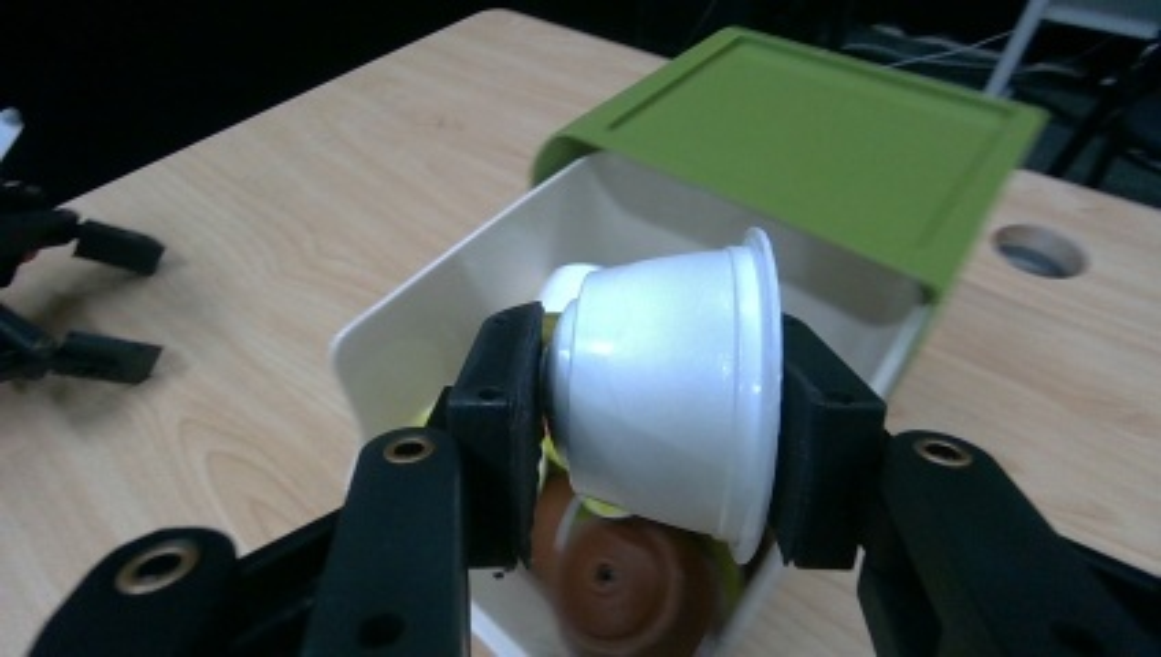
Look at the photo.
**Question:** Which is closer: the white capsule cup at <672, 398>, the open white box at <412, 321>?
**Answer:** the white capsule cup

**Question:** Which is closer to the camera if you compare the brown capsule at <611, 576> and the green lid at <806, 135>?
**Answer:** the brown capsule

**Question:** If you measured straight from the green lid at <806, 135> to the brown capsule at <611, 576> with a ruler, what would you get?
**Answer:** about 16.9 centimeters

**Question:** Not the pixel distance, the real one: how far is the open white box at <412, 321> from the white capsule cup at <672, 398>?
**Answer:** about 13.7 centimeters

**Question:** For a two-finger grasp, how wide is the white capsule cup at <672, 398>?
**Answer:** about 3.2 centimeters

